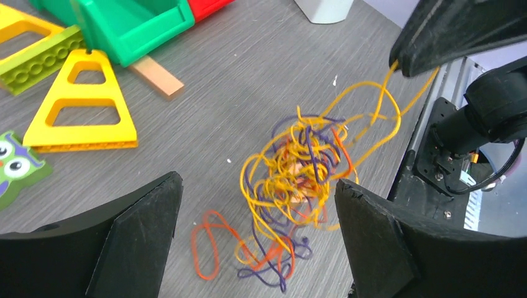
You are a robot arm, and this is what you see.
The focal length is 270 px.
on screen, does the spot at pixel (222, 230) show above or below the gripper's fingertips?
below
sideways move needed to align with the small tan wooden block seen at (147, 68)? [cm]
13.6 cm to the left
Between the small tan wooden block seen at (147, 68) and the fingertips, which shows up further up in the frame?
the small tan wooden block seen at (147, 68)
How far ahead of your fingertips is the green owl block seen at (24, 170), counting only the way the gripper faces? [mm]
53 mm
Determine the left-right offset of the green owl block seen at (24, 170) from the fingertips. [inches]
8.0 in to the left
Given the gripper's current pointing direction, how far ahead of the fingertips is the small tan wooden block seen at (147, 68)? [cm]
20.1 cm
